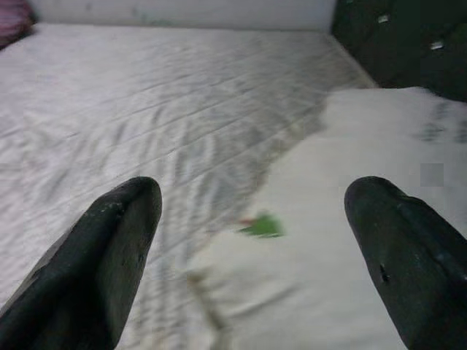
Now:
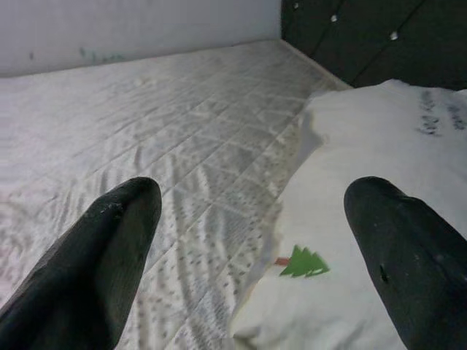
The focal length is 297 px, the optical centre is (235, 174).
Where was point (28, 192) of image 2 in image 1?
[55, 124]
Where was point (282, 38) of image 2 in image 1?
[331, 33]
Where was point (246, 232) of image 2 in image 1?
[233, 200]
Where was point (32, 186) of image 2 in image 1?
[59, 120]
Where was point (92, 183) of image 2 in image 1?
[110, 129]
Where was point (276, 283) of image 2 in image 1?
[231, 238]
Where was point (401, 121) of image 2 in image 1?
[405, 124]
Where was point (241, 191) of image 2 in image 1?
[241, 164]
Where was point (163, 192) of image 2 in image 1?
[171, 150]
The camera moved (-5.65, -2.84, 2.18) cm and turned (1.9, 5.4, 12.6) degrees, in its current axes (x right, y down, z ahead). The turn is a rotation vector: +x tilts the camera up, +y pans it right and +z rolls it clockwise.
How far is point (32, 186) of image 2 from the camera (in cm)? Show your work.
Match in image 1: (59, 120)
Lens distortion: small
Without the rotation = (59, 120) rotated by (-1.9, -5.4, -12.6) degrees = (13, 172)
Parallax in x = 13 − 32 = -19 px
Pixels from centre = 13 − 235 = -222 px
Depth = (focal length × move right − pixels from centre × move ahead) ÷ parallax = (297 × (-5.65) − (-222) × 2.18) ÷ (-19) = (-1678.05 − (-483.96)) ÷ (-19) = -1194.09 ÷ (-19) = 62.8 cm
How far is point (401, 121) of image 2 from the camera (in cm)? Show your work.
Match in image 1: (405, 124)
Lens distortion: small
Without the rotation = (405, 124) rotated by (-1.9, -5.4, -12.6) degrees = (356, 105)
Parallax in x = 356 − 401 = -45 px
Pixels from centre = 356 − 235 = 121 px
Depth = (focal length × move right − pixels from centre × move ahead) ÷ parallax = (297 × (-5.65) − 121 × 2.18) ÷ (-45) = (-1678.05 − 263.78) ÷ (-45) = -1941.83 ÷ (-45) = 43.2 cm
